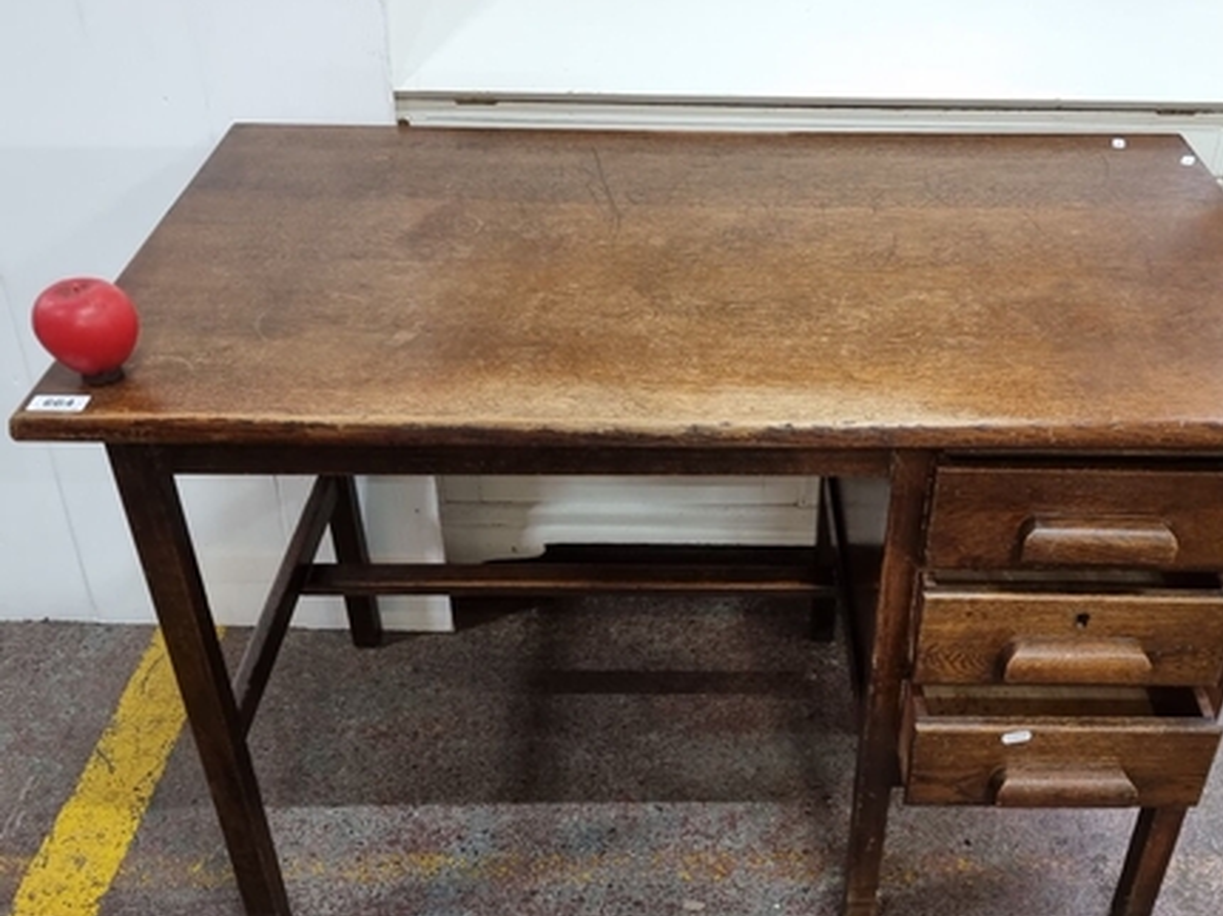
| viewer distance to the desk leg at 206,687 | 1.89 m |
| depth of the spot at 564,797 | 2.28 m |
| lens-to-drawer at 1093,516 distance | 1.75 m |
| range to the spot at 826,123 | 2.19 m |
| the drawer stack at 1079,630 to the wooden desk at 763,334 dist | 0.40 m |
